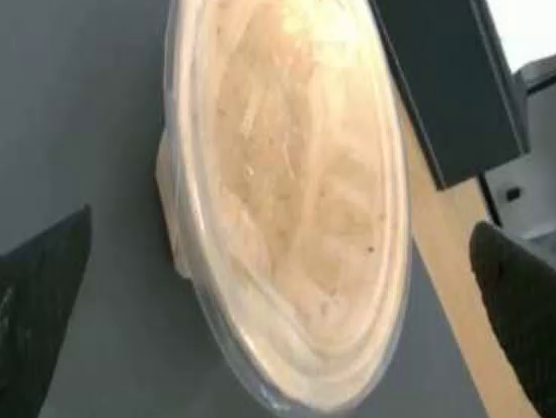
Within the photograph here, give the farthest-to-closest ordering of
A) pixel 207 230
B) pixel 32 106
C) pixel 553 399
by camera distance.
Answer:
1. pixel 32 106
2. pixel 207 230
3. pixel 553 399

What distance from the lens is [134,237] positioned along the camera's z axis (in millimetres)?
211

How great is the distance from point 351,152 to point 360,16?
0.183 feet

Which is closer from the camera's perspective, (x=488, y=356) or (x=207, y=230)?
(x=207, y=230)

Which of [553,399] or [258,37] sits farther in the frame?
[258,37]

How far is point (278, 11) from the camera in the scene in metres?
0.26

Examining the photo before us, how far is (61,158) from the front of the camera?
190mm

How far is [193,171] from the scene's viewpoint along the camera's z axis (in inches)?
5.66

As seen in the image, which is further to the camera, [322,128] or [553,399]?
[322,128]

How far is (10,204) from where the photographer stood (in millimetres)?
169

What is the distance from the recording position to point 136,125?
225 millimetres

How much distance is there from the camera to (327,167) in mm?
273

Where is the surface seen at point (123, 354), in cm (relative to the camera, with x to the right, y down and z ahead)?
(-6.3, 4.4, 19.5)

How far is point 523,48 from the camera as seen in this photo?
0.53 m

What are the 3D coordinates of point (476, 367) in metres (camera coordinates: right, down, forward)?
(0.211, 0.127, 0.534)

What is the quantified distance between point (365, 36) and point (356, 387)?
0.507ft

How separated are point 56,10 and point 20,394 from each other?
0.15 metres

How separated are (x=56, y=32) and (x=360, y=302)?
157mm

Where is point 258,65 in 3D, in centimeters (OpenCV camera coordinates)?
(-1.0, -5.5, 25.9)

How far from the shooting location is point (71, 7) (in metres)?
0.21

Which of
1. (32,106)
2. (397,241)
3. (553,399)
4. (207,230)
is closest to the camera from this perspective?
(553,399)

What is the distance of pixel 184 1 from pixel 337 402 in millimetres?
115
